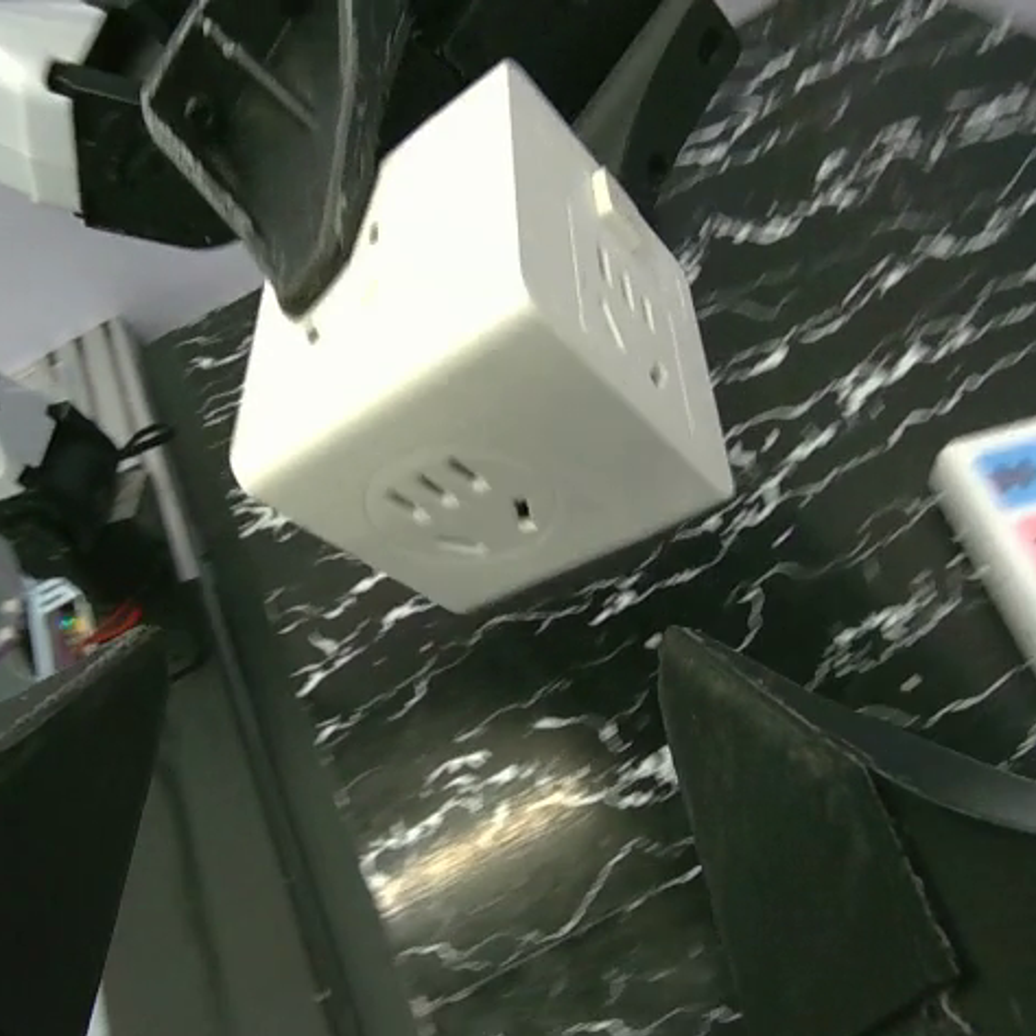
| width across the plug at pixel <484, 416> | 0.083 m |
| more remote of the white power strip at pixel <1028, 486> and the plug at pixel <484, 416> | the white power strip |
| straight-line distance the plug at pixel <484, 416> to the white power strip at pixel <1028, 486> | 0.424 m |
